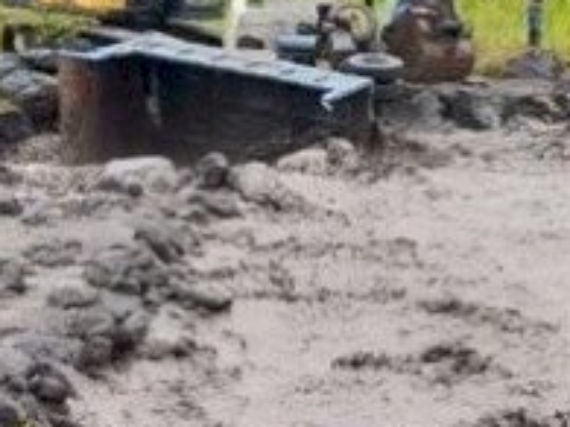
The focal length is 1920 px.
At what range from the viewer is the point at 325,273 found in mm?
10736

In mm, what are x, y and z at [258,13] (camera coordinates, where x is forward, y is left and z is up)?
(17119, 226, 1771)

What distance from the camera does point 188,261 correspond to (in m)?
10.5

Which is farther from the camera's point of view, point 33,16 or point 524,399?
point 33,16

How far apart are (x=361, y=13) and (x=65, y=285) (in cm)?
829

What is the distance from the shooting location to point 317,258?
11.1 meters

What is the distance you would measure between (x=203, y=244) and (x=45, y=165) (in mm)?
4162

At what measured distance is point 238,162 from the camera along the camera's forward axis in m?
14.5

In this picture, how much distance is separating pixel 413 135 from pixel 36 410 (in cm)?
851

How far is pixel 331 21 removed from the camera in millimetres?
16713

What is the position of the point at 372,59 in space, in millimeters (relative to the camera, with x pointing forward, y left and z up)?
(15739, -720, 1257)

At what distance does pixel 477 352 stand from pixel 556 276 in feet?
6.23

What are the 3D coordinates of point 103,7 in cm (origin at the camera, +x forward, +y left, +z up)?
(1870, 173, 198)

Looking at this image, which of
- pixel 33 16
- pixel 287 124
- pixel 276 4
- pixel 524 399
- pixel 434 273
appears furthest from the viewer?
pixel 33 16

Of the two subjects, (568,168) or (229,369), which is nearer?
(229,369)

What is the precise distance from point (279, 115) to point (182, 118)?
84 cm

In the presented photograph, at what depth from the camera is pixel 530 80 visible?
1835cm

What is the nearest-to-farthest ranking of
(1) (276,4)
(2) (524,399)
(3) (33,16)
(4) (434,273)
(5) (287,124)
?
(2) (524,399) < (4) (434,273) < (5) (287,124) < (1) (276,4) < (3) (33,16)

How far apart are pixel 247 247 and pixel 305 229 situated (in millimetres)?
759

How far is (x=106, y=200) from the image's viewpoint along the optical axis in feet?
38.9

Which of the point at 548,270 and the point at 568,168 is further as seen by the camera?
the point at 568,168

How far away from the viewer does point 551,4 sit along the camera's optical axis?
2268 centimetres

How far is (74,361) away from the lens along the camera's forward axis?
8308 millimetres
